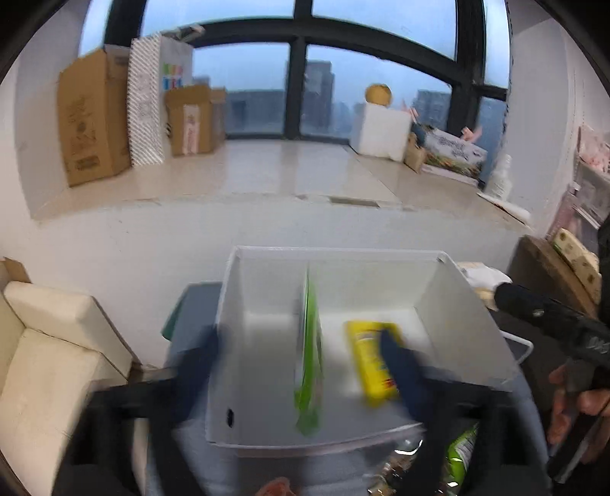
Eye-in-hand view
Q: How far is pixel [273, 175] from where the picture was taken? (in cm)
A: Approx. 44.0 centimetres.
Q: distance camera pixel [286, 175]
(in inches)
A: Approx. 17.6 inches.
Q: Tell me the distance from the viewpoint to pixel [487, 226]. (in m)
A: Approx. 0.425 metres.
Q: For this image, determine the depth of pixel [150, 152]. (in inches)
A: Approx. 19.4 inches.
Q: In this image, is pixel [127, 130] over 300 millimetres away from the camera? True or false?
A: True.
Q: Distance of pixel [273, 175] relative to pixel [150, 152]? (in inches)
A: Approx. 15.2 inches.
